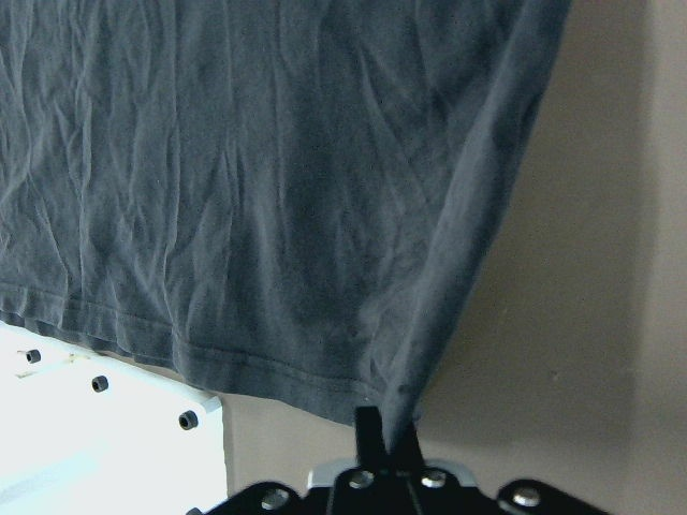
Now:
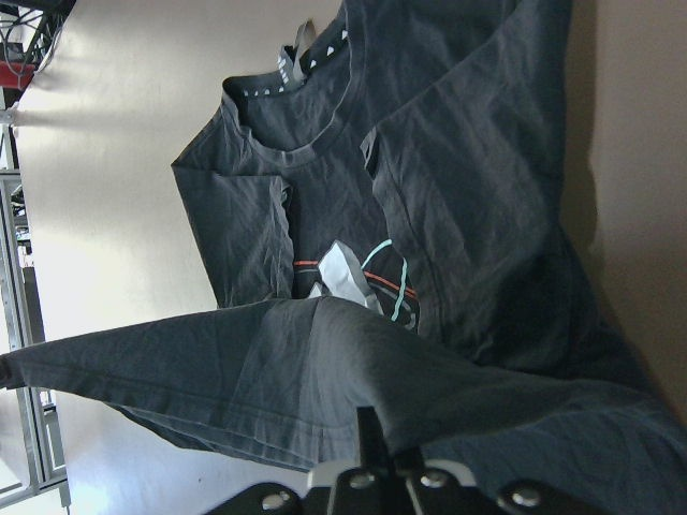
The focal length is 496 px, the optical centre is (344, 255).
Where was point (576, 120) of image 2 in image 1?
out of view
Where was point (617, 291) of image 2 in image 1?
out of view
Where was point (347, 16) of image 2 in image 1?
out of view
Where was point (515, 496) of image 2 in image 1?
on the gripper
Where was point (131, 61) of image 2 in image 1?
out of view
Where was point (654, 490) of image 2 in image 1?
out of view
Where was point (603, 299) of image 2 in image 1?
out of view
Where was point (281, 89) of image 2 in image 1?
out of view
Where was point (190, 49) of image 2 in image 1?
out of view
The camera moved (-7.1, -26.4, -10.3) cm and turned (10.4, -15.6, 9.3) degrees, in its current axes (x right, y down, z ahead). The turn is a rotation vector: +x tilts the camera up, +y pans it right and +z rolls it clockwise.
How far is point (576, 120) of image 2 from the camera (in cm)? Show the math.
Same point in image 1: out of view, so can't triangulate
Depth by eye ≈ 28.1 cm
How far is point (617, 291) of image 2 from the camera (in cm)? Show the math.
Same point in image 1: out of view, so can't triangulate
Depth by eye ≈ 26.7 cm
